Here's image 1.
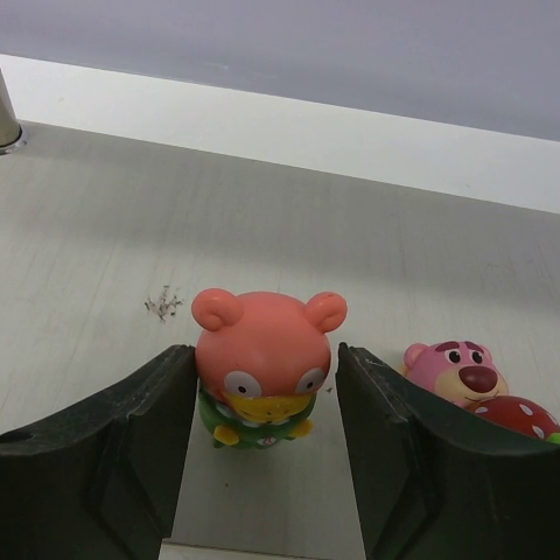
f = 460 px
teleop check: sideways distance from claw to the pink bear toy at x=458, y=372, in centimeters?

6.8 cm right or so.

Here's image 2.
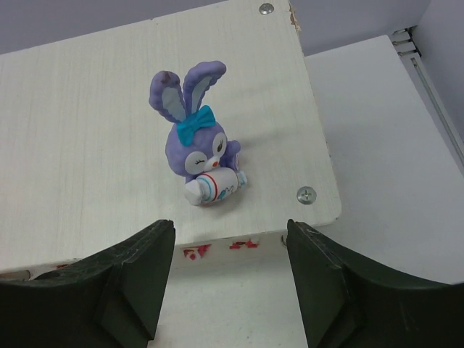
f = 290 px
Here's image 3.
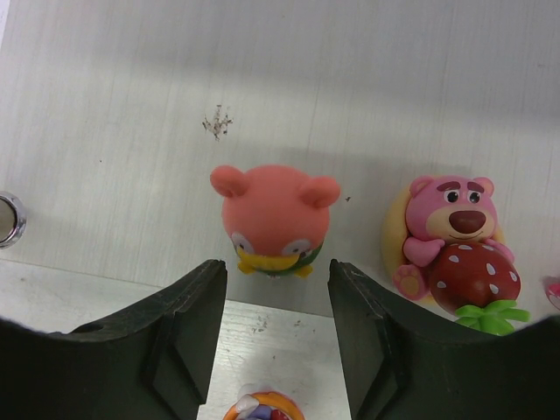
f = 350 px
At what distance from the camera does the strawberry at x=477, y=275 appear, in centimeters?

About 12.0 cm from the camera.

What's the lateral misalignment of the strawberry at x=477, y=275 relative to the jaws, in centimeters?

Around 7.3 cm right.

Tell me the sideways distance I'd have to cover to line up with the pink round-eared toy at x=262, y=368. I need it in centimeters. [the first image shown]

Maybe 0.1 cm right.

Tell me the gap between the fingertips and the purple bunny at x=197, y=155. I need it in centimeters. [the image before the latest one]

Looks like 3.1 cm.

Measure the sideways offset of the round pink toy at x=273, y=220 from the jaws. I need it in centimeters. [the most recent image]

My estimate is 0.1 cm right.

